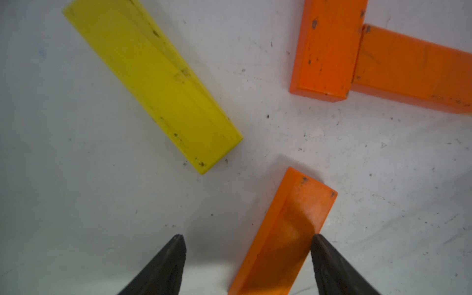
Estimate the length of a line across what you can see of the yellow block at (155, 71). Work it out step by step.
Physical size ≈ 2.7 cm
Opposite edges: (131, 93), (178, 53)
Size in pixels = sqrt((178 - 131)^2 + (93 - 53)^2) = 62 px
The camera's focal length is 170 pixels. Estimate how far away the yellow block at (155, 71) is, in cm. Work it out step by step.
Depth = focal length * physical size / size in pixels = 170 * 2.7 / 62 = 7.4 cm
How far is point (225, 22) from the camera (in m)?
0.086
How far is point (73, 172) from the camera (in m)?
0.088
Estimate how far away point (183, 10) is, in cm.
8.3
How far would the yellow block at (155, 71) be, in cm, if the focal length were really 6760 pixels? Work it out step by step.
Depth = focal length * physical size / size in pixels = 6760 * 2.7 / 62 = 294.4 cm
